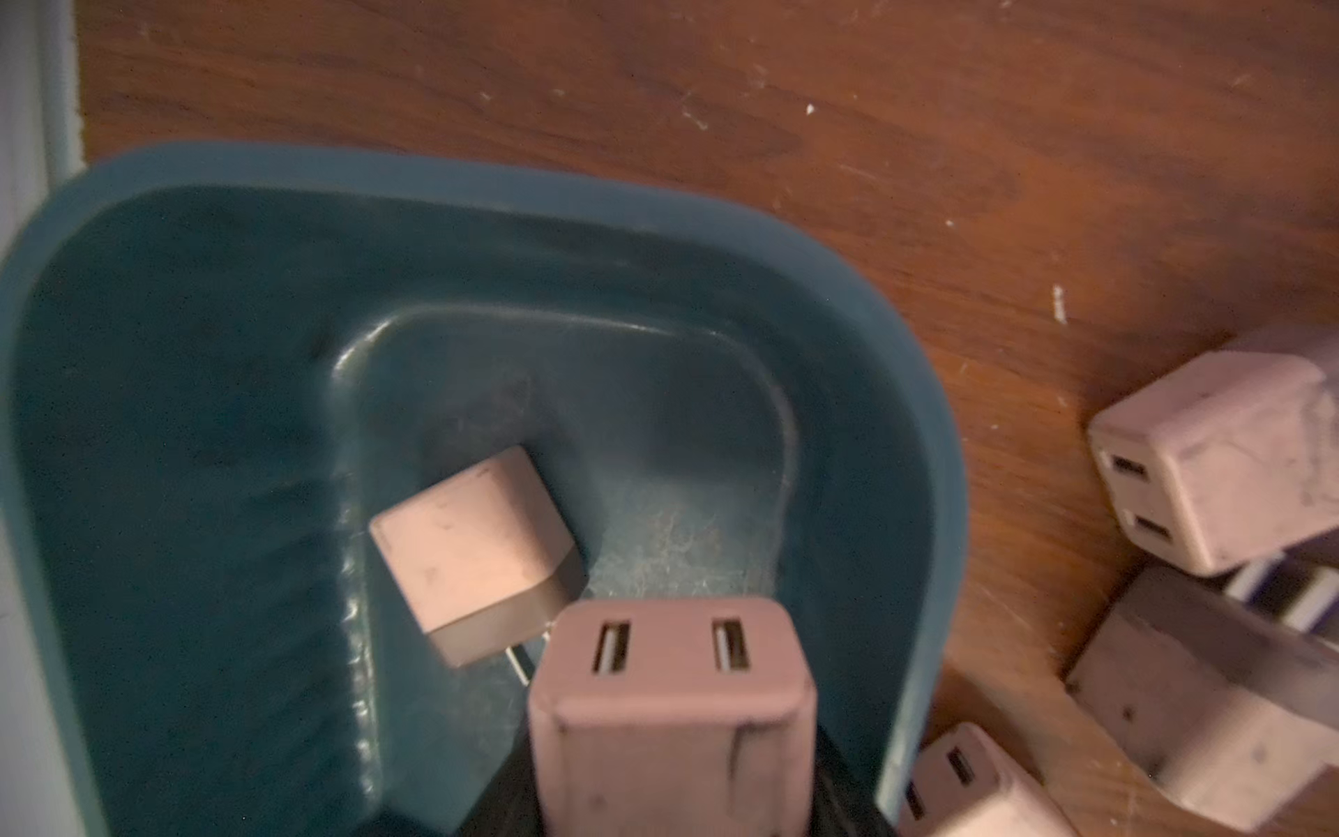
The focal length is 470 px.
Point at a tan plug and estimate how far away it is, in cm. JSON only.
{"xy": [476, 545], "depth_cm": 12.0}
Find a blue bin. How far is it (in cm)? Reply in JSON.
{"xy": [290, 329], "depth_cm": 12.2}
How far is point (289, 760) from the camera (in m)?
0.145
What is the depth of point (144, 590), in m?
0.106
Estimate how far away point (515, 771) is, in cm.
7.3
